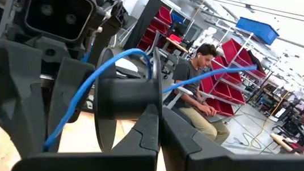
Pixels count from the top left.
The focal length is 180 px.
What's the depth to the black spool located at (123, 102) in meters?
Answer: 0.12 m
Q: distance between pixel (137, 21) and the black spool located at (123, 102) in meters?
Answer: 5.26 m
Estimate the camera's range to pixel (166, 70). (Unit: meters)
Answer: 4.48 m
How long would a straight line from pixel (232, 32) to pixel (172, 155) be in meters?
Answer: 3.85 m
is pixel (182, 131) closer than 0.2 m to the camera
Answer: yes
